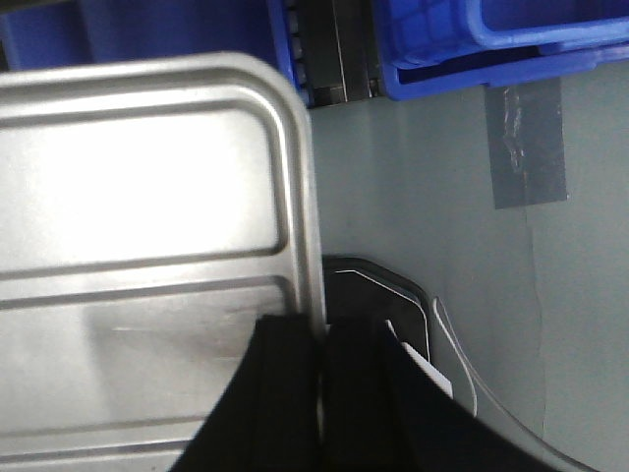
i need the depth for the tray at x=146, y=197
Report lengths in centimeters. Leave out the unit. 10.8
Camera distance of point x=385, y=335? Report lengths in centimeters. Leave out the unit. 10.9
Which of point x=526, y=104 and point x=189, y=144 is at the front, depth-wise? point x=189, y=144
